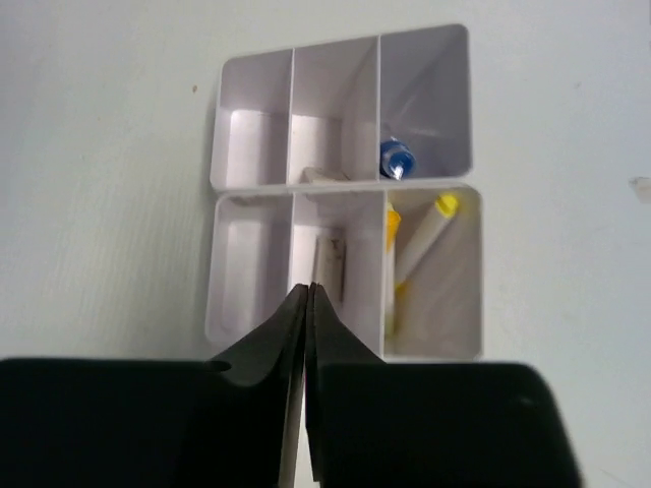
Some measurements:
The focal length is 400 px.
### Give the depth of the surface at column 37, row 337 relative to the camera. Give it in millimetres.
289 mm

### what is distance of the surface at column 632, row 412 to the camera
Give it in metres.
0.358 m

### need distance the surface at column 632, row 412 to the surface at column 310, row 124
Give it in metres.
0.387 m

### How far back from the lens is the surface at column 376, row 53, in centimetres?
23.8 cm

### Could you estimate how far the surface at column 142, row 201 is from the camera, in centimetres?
31.4 cm

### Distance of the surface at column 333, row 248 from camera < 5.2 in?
No

